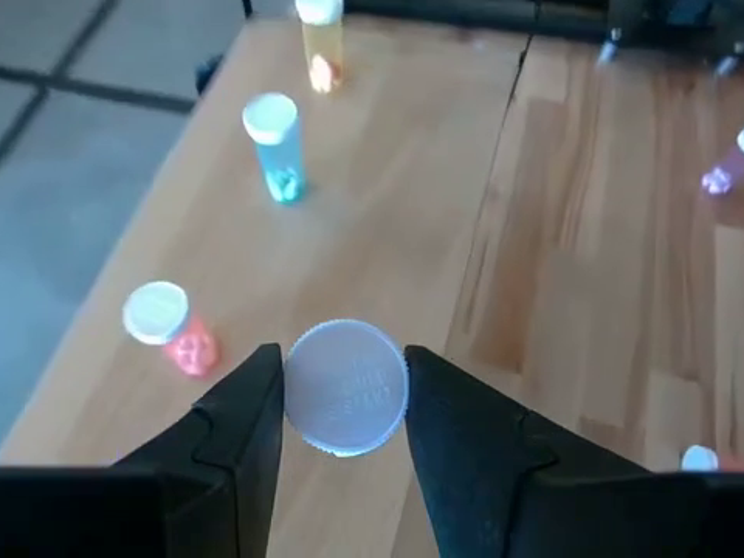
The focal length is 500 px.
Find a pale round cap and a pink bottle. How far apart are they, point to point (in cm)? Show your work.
Pale round cap: at (344, 365), depth ≈ 9.7 cm
Pink bottle: at (163, 323), depth ≈ 20.5 cm
Difference in the image plane ≈ 6.5 cm
Depth difference = 20.5 - 9.7 = 10.8 cm
Total distance = sqrt(difference in the image plane^2 + depth difference^2) = sqrt(6.5^2 + 10.8^2) = 12.6 cm
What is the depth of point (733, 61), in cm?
47.6
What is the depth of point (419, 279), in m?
0.27
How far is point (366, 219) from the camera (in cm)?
28.6
